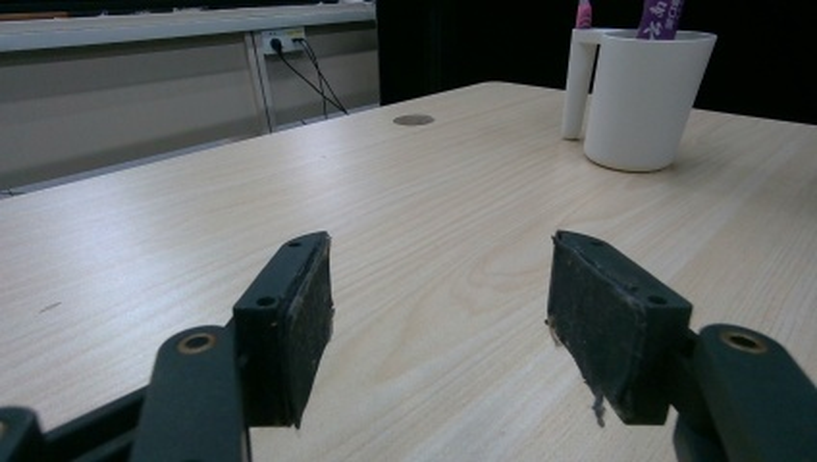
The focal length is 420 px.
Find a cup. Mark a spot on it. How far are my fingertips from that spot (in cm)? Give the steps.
Where the fingertips would meet: at (444, 259), depth ~ 11.4 cm
Cup: at (650, 72), depth ~ 28.8 cm
Ahead = object depth - fingertip depth = 28.8 - 11.4 = 17.4 cm
Right of the fingertips ~ 15.8 cm
Down from the fingertips ~ -11.8 cm
Distance = sqrt(ahead**2 + right**2 + down**2) = sqrt(17.4**2 + 15.8**2 + (-11.8)**2) = 26.3 cm
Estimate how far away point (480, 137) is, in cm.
42.6
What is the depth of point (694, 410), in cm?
6.2
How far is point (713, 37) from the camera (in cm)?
28.8
